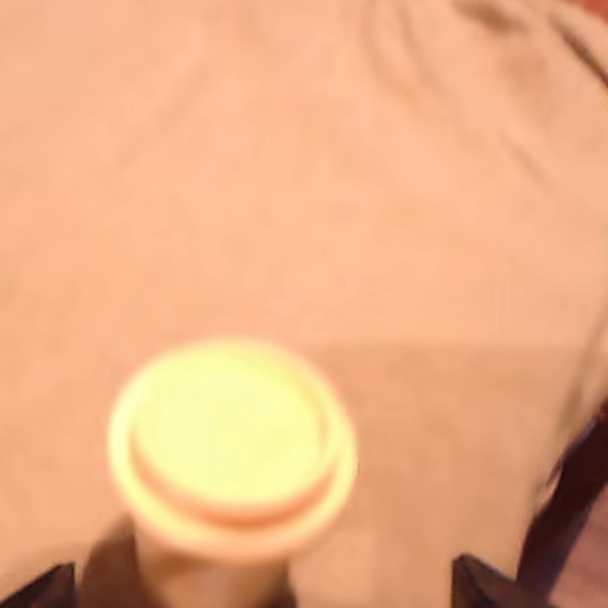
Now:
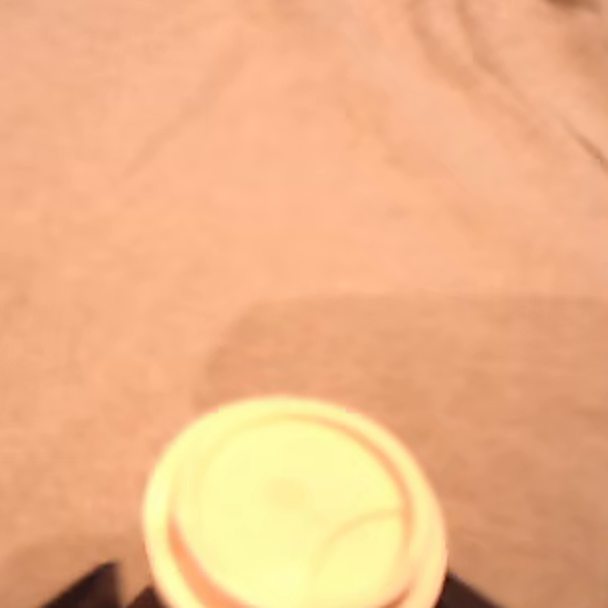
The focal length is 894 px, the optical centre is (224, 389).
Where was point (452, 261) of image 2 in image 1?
[393, 251]
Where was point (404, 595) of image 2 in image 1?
[321, 490]
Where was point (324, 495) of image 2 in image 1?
[258, 415]
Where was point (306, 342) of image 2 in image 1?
[263, 319]
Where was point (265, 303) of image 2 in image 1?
[227, 286]
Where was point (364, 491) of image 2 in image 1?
[291, 412]
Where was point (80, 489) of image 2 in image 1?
[63, 439]
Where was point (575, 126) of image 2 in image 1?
[507, 135]
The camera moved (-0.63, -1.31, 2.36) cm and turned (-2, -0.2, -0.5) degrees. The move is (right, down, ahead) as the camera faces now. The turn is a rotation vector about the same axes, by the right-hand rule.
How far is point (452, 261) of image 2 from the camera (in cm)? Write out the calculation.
Same point in image 1: (393, 251)
Lens distortion: small
Without the rotation = (393, 251) rotated by (2, 0.2, 0.5) degrees = (399, 220)
Parallax in x = 399 − 452 = -53 px
Pixels from centre = 399 − 224 = 175 px
Depth = (focal length × move right − pixels from centre × move ahead) / parallax = (894 × (-0.63) − 175 × 2.36) / (-53) = (-563.22 − 413) / (-53) = -976.22 / (-53) = 18.4 cm
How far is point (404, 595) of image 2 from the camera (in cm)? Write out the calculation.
Same point in image 1: (321, 490)
Lens distortion: small
Without the rotation = (321, 490) rotated by (2, 0.2, 0.5) degrees = (323, 459)
Parallax in y = 459 − 595 = -136 px
Pixels from centre = 459 − 389 = 70 px
Depth = (focal length × move down − pixels from centre × move ahead) / parallax = (894 × (-1.31) − 70 × 2.36) / (-136) = (-1171.14 − 165.2) / (-136) = -1336.34 / (-136) = 9.8 cm
